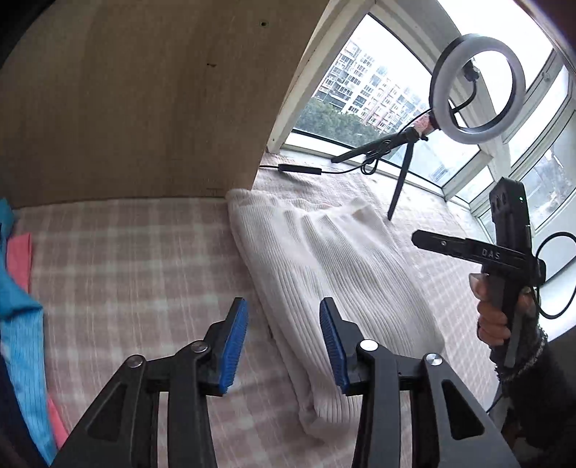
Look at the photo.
The spot at (146, 169) — depth? Answer in centimeters. Format: JSON
Answer: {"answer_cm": 19.0}
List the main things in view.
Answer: white fabric, striped surface, ring light, tripod, black grippers, hand, window, brown panel, blue and pink material
How much is the distance from the white ribbed knit at pixel (324, 275) to the point at pixel (135, 253)? Answer in centimeters. Format: JSON
Answer: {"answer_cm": 20.0}
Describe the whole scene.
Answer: A white, ribbed piece of fabric lies on a pale striped surface, with black gripper fingers reaching in from the bottom edge. A hand at the right holds another black device, and a ring light on a small tripod stands near a window with a building outside. A brown panel stands at the back, and blue and pink material shows at the left edge.
How far would I have to move to get from the spot at (358, 184) to the spot at (315, 52) in a straight line? Answer in centimeters. Format: JSON
Answer: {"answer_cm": 29.8}
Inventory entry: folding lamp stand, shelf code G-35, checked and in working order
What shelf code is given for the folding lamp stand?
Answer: G-35
camera to the white ribbed knit at pixel (324, 275) distance pls
Answer in centimeters. Format: JSON
Answer: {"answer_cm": 23.1}
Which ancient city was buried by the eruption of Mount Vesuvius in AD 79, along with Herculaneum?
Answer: Pompeii
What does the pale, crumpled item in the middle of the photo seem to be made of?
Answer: Ribbed fabric
